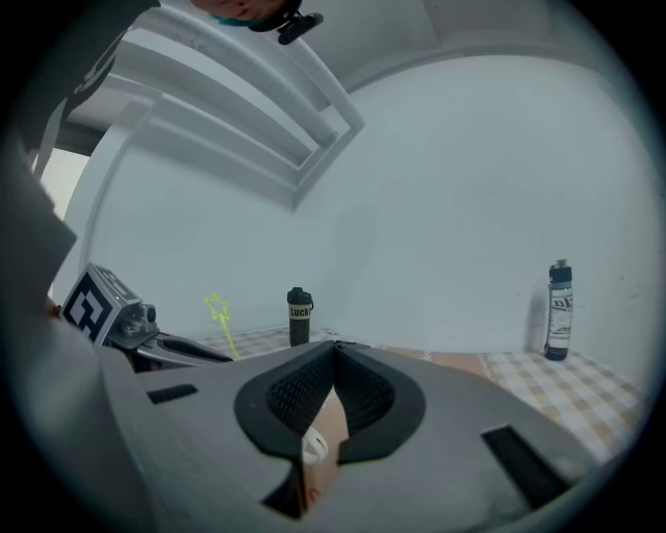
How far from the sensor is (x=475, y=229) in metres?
0.410

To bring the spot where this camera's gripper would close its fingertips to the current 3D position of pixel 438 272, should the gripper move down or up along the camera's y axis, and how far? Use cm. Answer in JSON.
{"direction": "up", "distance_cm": 2.8}

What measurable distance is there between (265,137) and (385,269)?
1.067 metres

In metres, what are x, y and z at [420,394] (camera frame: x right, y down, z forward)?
(0.031, 0.046, 0.042)

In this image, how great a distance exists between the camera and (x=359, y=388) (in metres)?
0.069

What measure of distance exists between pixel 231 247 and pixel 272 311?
1.272 ft

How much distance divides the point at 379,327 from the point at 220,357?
0.535m

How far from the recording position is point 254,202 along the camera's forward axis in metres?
0.759

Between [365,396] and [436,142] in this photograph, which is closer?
[365,396]

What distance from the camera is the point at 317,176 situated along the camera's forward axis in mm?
884

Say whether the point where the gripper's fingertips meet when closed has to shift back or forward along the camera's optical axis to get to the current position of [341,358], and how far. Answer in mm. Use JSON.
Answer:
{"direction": "back", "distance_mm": 18}

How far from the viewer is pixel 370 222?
2.104 feet

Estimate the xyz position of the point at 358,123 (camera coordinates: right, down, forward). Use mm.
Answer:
(143, -809, 713)

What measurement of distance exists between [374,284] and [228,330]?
0.662 metres

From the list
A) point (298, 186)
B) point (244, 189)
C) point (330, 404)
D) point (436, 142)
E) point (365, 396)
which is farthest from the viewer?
point (298, 186)

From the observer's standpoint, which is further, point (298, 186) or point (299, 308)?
point (298, 186)

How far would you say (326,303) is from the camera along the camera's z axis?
0.722m

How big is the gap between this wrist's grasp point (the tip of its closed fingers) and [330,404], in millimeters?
272

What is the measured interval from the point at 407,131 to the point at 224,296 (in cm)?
114.1

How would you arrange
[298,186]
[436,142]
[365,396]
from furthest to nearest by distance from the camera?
1. [298,186]
2. [436,142]
3. [365,396]

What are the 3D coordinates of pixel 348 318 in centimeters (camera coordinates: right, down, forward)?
(6.2, 22.7, 64.7)

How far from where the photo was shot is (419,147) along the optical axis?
1.768 feet

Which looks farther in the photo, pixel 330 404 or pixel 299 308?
pixel 299 308

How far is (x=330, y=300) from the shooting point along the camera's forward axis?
2.334ft

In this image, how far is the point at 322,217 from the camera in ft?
2.663

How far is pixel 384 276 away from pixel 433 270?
0.178m

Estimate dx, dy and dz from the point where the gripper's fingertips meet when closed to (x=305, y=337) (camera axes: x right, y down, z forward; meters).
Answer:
(-0.093, 0.209, 0.423)
